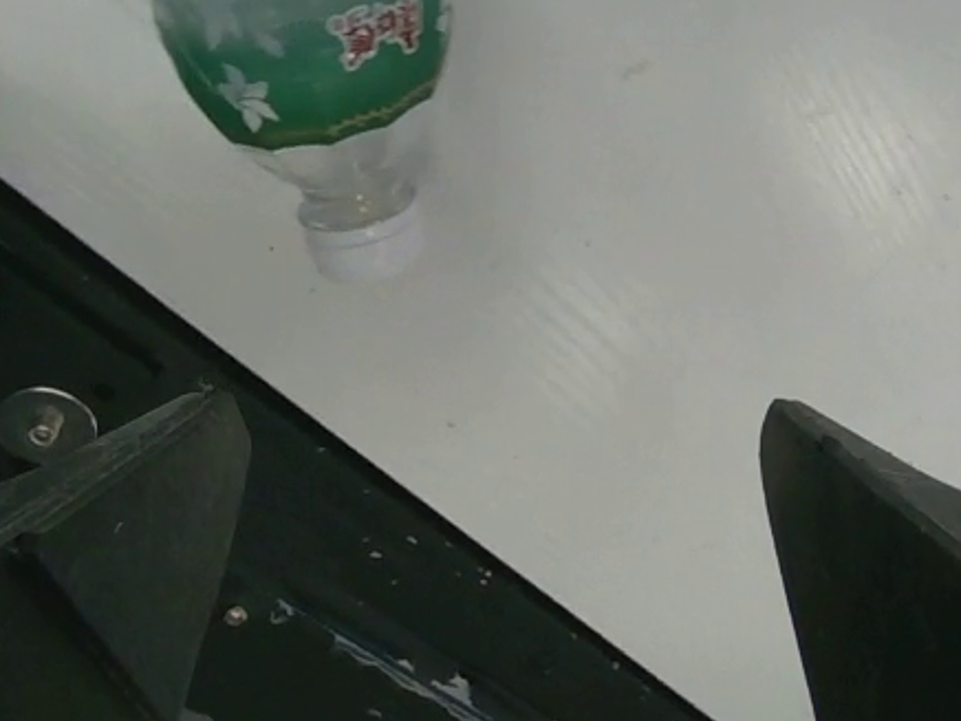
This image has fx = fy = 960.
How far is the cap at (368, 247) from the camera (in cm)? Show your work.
Physical size ≈ 2.8 cm
Endpoints: (315, 263), (423, 231)
Apparent size = √((423 - 315)² + (263 - 231)²) = 113 px
Distance = focal length · physical size / apparent size = 960 · 2.8 / 113 = 23.8 cm
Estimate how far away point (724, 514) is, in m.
0.377
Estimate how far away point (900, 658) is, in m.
0.092
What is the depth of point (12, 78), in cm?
24.7
